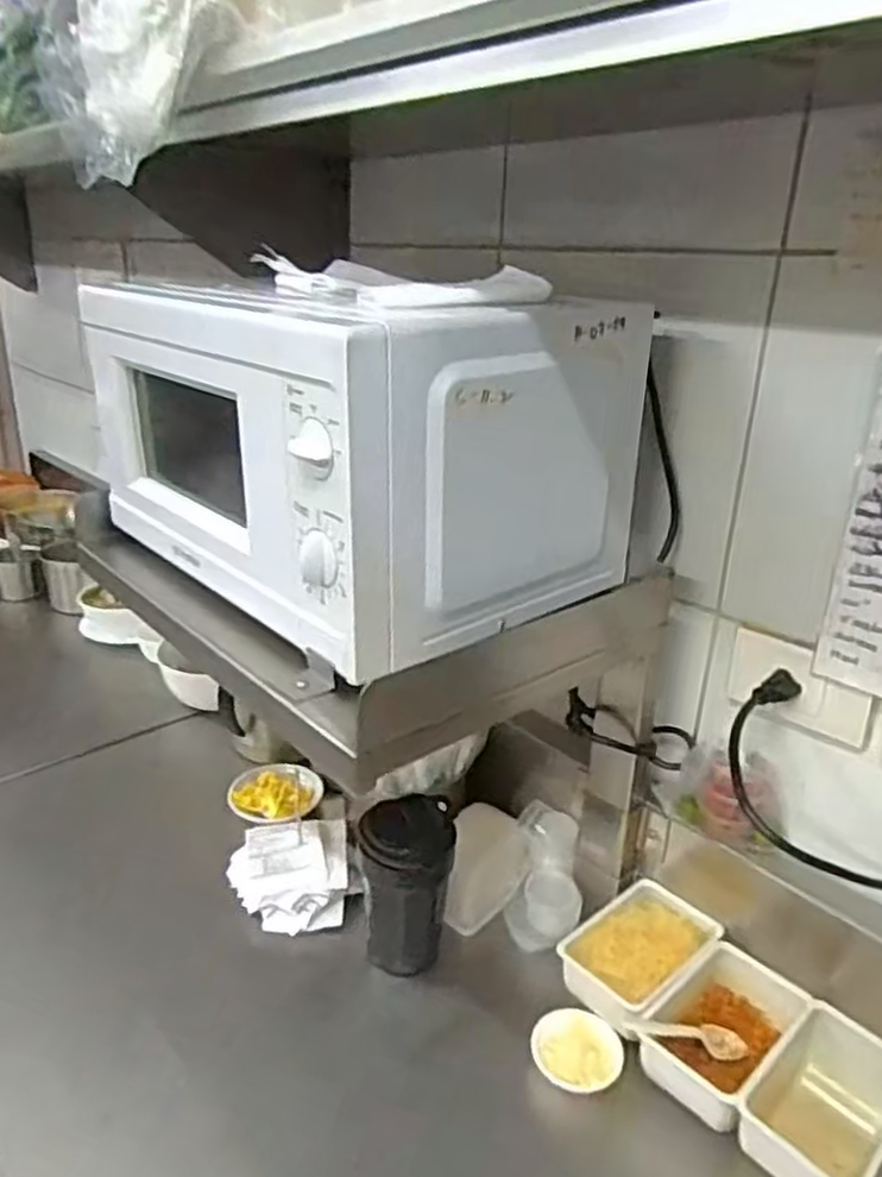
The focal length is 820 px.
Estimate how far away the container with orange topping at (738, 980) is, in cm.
67.5
